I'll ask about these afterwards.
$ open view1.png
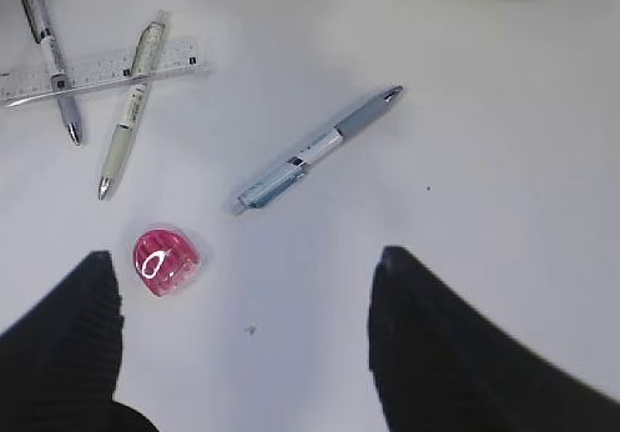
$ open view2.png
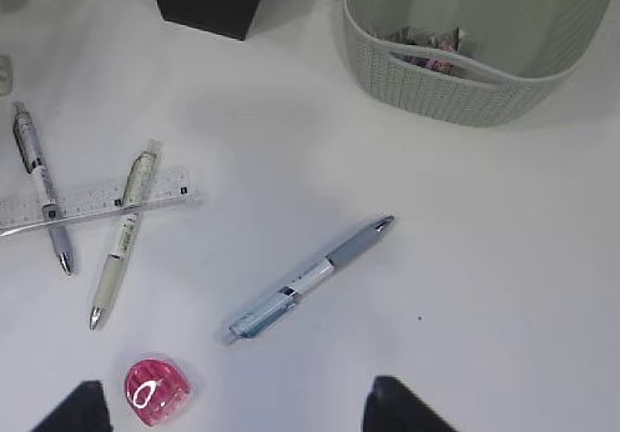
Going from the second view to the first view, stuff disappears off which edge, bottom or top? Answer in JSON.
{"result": "top"}

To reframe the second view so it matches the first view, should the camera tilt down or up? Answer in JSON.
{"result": "down"}

